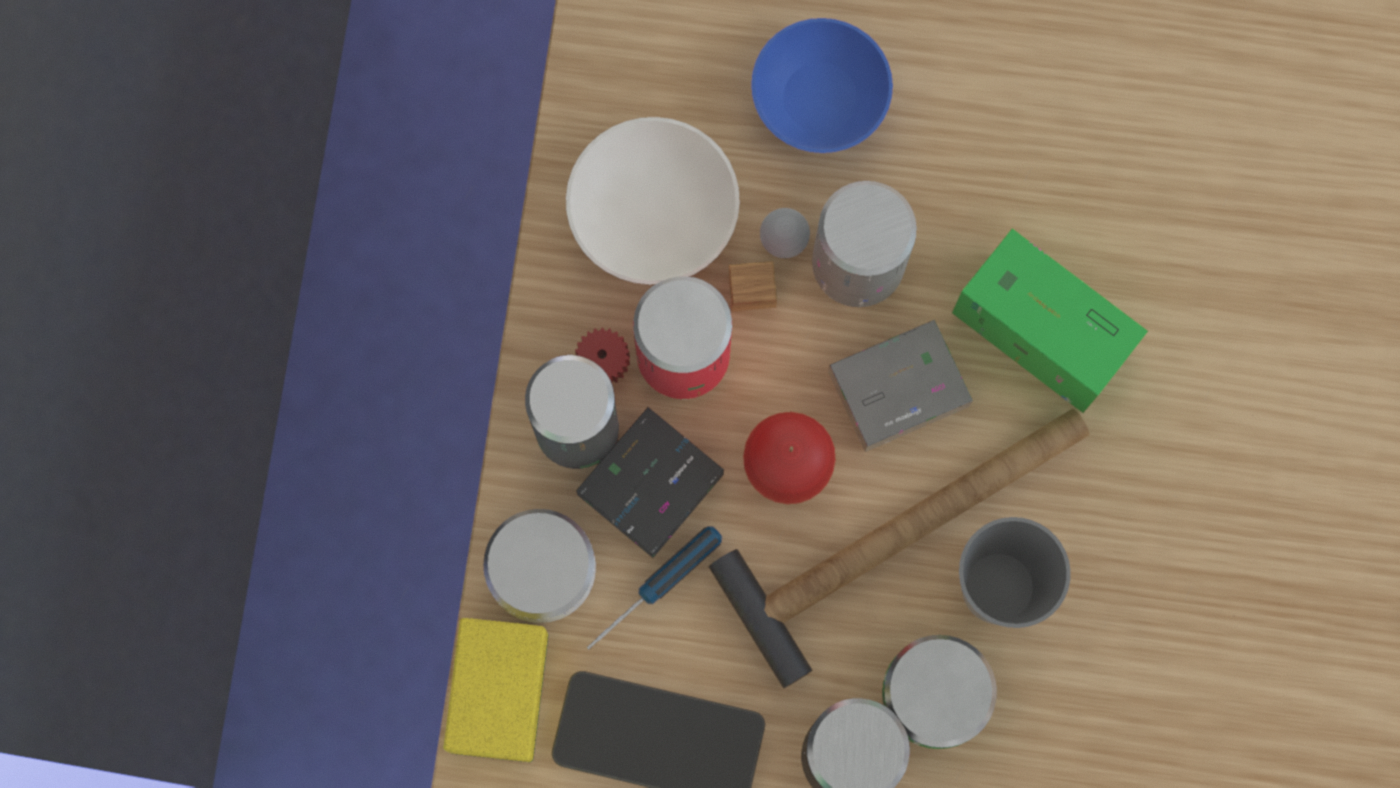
| depth at the bowl at (822, 85) | 1.9 meters |
| the surface at (473, 646) depth value | 1.8 meters |
| the bowl at (822, 85) / the can at (940, 691) distance | 0.5 meters |
| the hammer at (877, 546) distance from lens | 1.8 meters |
